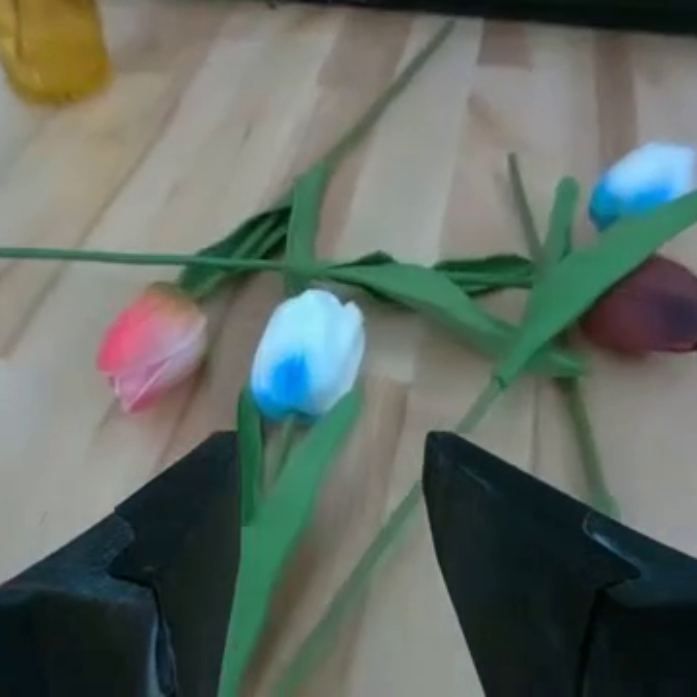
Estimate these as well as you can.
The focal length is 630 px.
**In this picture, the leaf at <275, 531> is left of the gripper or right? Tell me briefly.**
Should be left.

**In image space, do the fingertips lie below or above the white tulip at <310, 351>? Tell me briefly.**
The fingertips appear below the white tulip at <310, 351> in the picture.

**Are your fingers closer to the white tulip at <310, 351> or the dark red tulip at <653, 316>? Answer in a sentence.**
The closer one is the white tulip.

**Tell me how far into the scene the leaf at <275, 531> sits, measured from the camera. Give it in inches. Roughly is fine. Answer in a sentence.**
That's 7 in.

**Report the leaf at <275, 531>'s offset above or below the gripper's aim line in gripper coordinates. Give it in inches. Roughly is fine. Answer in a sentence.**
Move the gripper 2 in down.

